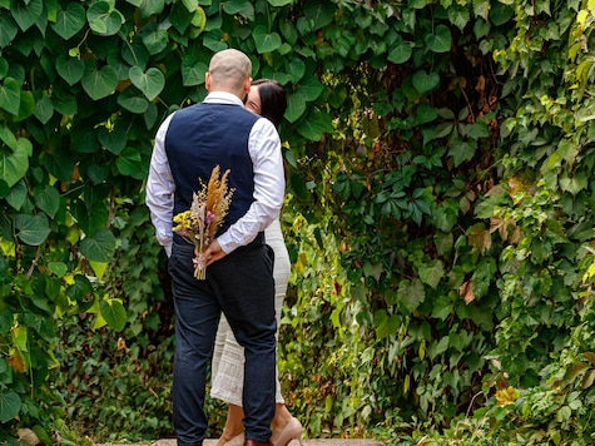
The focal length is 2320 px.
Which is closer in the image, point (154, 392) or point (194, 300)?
point (194, 300)

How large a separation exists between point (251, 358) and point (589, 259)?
4.58 ft

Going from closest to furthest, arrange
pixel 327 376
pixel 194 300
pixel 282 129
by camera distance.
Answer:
1. pixel 194 300
2. pixel 282 129
3. pixel 327 376

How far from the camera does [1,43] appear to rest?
905cm

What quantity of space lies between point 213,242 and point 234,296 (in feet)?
0.88

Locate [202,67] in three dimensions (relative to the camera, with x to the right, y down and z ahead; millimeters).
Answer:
(-400, -656, 9745)

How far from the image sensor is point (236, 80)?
850 cm

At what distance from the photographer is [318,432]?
14.9 m

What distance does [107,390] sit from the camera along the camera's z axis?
17.6 m

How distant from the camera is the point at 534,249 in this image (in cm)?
970

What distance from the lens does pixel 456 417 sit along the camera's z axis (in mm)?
10854

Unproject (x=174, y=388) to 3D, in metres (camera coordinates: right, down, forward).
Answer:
(-0.45, 0.61, 8.53)

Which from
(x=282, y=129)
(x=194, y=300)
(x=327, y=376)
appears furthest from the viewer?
(x=327, y=376)

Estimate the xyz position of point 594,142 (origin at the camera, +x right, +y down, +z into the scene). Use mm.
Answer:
(1194, -325, 9324)

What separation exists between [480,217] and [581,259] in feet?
3.85

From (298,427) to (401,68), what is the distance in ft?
7.94

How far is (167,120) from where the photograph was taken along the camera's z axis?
28.1 ft

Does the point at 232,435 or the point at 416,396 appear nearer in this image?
the point at 232,435

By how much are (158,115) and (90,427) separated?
817 centimetres

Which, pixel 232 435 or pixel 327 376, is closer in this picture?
pixel 232 435

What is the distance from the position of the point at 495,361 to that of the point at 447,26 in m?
1.57

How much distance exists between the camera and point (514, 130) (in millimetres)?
10534

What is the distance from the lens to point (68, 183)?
9958 millimetres
